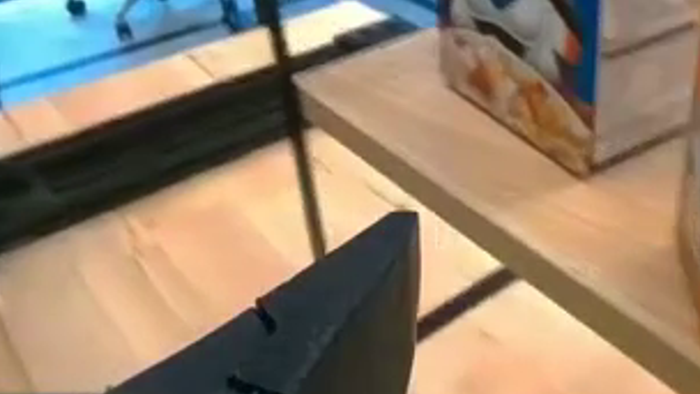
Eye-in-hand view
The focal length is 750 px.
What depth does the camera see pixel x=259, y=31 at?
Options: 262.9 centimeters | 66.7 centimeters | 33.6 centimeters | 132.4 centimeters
66.7 centimeters
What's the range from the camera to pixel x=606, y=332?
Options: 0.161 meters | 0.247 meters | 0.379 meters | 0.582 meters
0.161 meters
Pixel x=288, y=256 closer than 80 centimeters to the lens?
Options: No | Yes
Yes
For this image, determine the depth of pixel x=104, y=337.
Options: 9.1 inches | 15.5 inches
15.5 inches
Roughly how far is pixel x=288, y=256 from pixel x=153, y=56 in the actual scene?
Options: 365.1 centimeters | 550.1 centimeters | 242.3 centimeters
242.3 centimeters
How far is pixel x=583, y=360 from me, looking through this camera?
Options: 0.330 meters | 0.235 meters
0.330 meters
